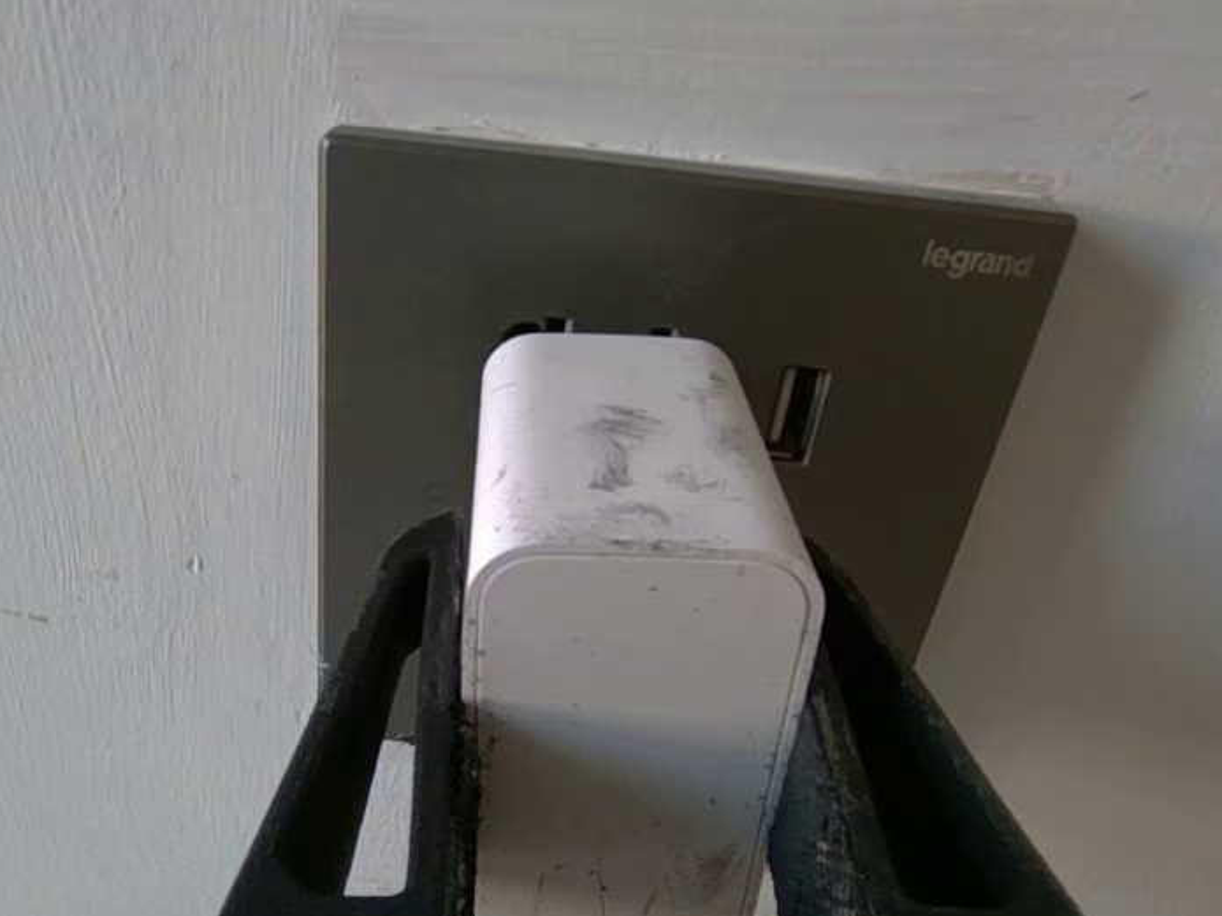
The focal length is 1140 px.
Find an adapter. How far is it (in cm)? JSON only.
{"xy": [632, 660], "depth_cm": 9.3}
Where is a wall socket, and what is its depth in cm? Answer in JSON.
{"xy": [681, 310], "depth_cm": 13.7}
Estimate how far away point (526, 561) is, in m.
0.090
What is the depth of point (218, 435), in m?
0.160
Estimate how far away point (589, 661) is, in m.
0.094
